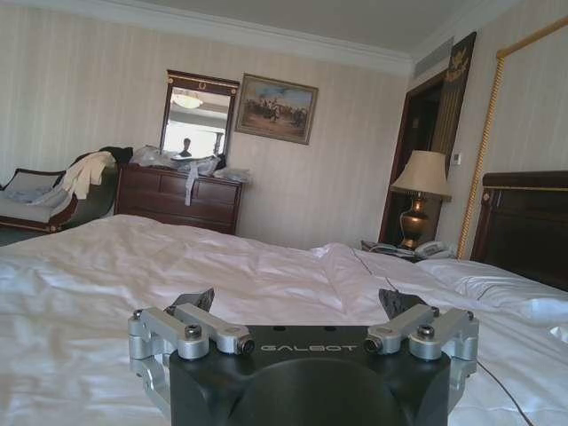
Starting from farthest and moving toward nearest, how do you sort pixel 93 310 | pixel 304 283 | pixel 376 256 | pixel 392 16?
1. pixel 392 16
2. pixel 376 256
3. pixel 304 283
4. pixel 93 310

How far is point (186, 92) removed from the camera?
11.927ft

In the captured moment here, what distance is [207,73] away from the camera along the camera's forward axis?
144.94 inches

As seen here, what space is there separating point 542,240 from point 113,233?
195.1 cm

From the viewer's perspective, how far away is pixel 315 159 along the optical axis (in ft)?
12.570

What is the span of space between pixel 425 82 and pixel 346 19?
966 millimetres

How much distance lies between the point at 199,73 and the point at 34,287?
11.043 ft

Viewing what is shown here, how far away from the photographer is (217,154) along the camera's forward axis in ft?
12.059

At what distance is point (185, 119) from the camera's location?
3.664m

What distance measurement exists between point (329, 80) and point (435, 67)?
1.068 metres

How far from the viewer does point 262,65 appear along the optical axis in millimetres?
3702

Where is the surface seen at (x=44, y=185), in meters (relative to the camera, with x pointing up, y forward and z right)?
(0.300, 3.540, -2.414)

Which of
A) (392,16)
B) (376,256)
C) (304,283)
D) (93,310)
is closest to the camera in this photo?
(93,310)

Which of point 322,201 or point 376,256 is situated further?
point 322,201

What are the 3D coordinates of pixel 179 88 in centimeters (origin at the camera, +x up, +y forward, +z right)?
(133.1, 362.8, -104.7)

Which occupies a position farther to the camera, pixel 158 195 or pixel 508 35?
pixel 158 195

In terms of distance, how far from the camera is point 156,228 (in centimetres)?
173.0

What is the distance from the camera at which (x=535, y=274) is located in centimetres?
164.7

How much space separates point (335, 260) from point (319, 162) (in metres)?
2.482

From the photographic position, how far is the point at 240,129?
147.48 inches

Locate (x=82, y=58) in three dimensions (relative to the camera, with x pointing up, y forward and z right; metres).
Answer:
(1.645, 3.602, -2.057)

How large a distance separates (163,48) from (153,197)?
162.7 cm

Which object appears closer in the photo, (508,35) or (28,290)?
(28,290)
